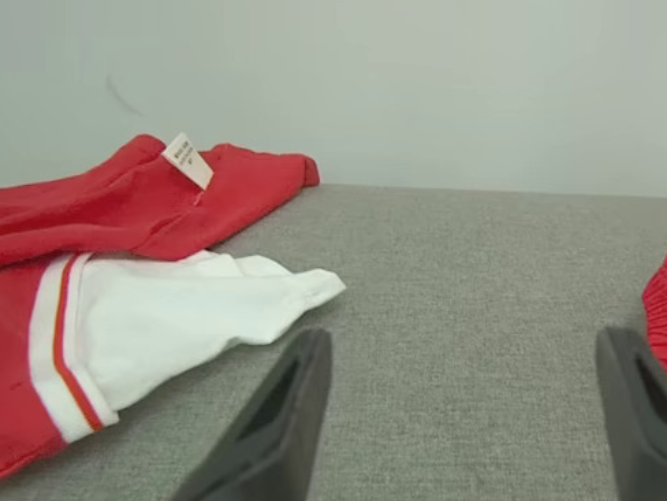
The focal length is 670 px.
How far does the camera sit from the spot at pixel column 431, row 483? 218 mm
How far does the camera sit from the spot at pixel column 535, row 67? 591 mm
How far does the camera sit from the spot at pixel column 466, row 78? 606 mm
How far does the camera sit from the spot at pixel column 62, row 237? 337 mm
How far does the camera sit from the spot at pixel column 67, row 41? 656 mm
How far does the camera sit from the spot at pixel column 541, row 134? 615 mm
